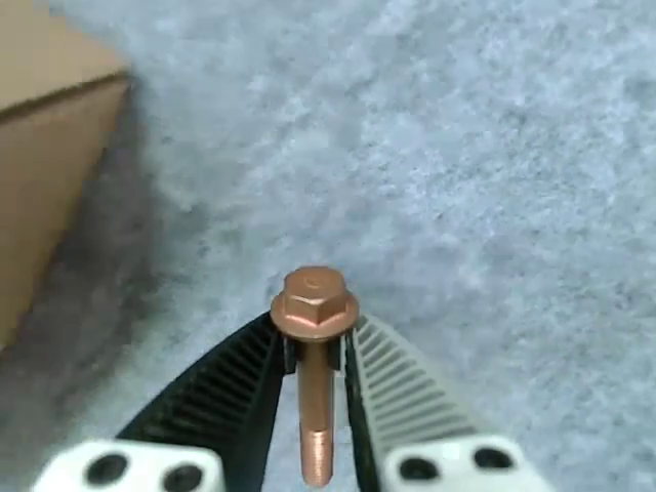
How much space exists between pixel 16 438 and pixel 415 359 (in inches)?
5.90

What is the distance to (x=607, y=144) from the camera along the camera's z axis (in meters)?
0.112

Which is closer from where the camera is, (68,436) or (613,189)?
(613,189)

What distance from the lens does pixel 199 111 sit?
105 mm

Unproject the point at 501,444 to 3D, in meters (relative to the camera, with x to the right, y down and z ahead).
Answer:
(0.030, 0.033, 0.076)

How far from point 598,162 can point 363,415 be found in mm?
84

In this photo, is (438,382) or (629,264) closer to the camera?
(438,382)

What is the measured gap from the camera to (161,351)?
142 millimetres

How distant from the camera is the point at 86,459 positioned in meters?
0.071

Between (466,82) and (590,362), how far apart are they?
101 mm

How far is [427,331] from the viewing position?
14.1 centimetres

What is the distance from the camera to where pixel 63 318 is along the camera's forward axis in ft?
0.442

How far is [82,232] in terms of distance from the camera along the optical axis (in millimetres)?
120

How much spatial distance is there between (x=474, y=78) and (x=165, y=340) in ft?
0.363

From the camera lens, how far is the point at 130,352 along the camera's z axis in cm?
14.2

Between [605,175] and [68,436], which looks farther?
[68,436]

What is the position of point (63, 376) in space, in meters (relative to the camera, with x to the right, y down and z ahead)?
(-0.082, 0.043, 0.148)

